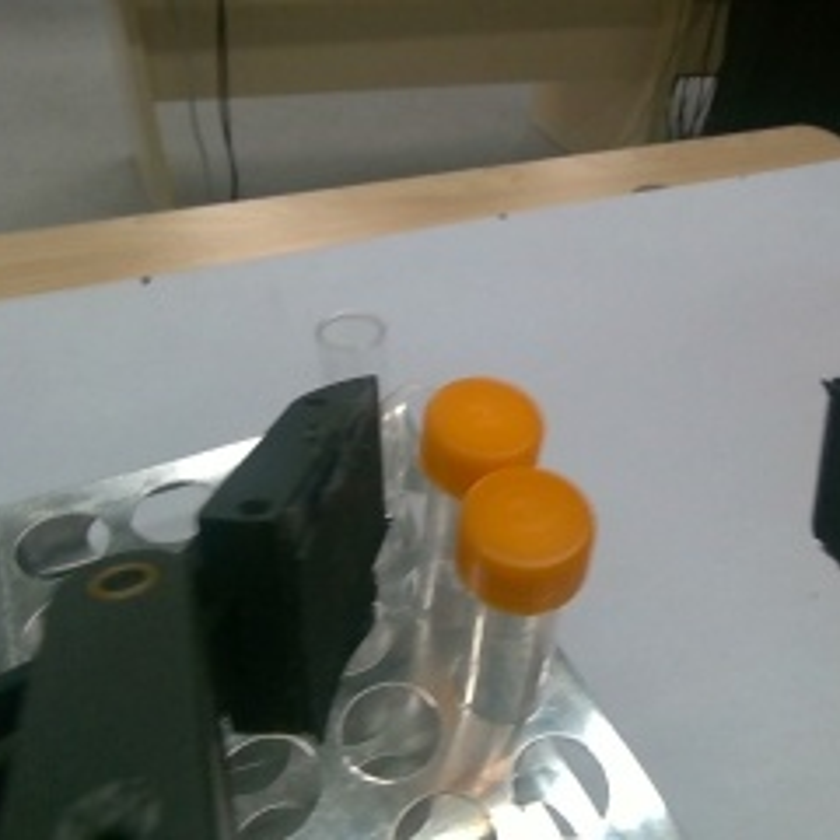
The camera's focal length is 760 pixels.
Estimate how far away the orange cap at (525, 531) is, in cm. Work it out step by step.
True size: about 2.2 cm
Edges: (509, 612), (538, 471)
Apparent size = sqrt((538 - 509)^2 + (612 - 471)^2) = 144 px
Distance from the camera = focal length * true size / apparent size = 760 * 2.2 / 144 = 11.6 cm
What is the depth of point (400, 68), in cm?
157.2
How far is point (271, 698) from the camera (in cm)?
7.4
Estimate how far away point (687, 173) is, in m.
0.58
